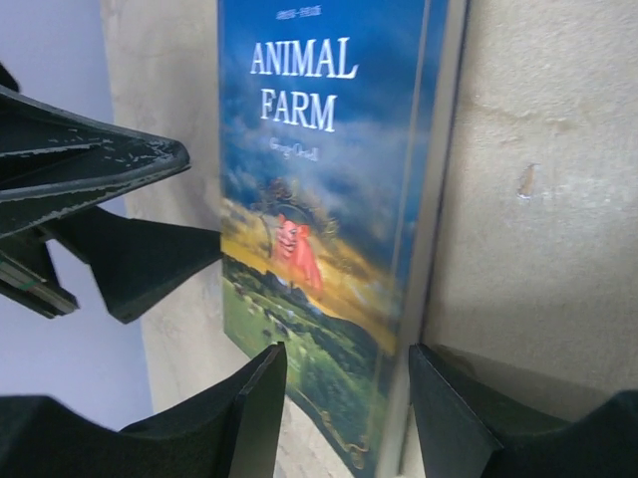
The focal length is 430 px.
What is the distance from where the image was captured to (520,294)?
4.70 inches

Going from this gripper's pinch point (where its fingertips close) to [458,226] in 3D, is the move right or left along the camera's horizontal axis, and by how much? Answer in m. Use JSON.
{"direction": "right", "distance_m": 0.034}

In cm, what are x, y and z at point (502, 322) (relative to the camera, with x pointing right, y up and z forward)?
(5.5, -2.5, 12.6)

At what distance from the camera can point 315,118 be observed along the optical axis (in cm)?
16.7

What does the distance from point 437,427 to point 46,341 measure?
472 mm

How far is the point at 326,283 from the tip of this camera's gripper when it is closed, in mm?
38

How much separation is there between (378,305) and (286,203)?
65 mm

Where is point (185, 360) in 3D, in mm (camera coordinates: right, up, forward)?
(-115, -106, 385)

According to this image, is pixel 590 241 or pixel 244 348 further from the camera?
pixel 244 348

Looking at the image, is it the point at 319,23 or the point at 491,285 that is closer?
the point at 491,285

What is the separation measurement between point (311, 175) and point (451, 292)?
73mm

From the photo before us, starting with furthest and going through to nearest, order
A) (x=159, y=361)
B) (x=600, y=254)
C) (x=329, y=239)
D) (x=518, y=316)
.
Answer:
(x=159, y=361)
(x=329, y=239)
(x=518, y=316)
(x=600, y=254)

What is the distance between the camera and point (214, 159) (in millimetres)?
268

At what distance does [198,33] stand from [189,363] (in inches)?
10.14

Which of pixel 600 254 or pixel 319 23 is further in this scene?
pixel 319 23

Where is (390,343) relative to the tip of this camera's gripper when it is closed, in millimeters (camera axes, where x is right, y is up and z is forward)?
(15, 1, 5)

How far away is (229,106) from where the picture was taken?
216 millimetres

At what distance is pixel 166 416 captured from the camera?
8.0 cm

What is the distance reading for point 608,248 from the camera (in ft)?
0.33

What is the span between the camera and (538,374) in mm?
118

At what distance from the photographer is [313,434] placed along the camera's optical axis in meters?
0.23

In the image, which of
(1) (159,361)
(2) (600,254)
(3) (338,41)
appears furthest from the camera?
(1) (159,361)

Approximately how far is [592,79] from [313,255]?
0.12 m

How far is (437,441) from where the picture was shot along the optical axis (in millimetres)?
94

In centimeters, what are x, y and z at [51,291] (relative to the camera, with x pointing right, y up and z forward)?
(-13.1, -2.6, 22.1)

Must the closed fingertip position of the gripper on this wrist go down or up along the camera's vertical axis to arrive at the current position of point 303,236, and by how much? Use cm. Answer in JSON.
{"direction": "up", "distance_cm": 3.9}

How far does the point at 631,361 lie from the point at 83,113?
0.48m
